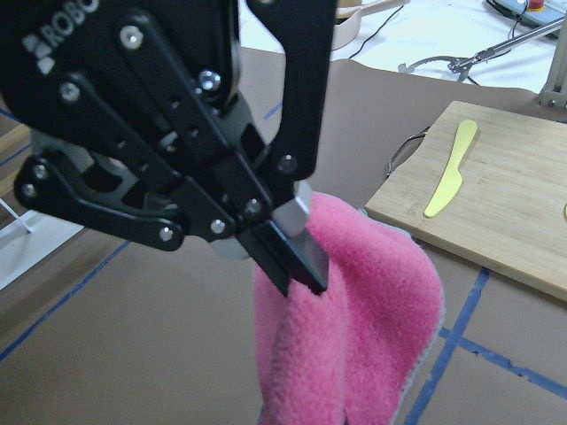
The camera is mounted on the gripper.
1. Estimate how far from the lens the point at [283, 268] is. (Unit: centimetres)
Estimated at 15 centimetres.
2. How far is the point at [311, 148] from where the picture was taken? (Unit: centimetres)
Somewhere near 12 centimetres.
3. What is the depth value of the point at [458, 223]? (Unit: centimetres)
44 centimetres.
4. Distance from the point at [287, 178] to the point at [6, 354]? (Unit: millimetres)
approx 494 millimetres
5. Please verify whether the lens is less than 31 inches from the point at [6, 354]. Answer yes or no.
yes
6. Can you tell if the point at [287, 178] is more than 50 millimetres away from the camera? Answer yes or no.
yes
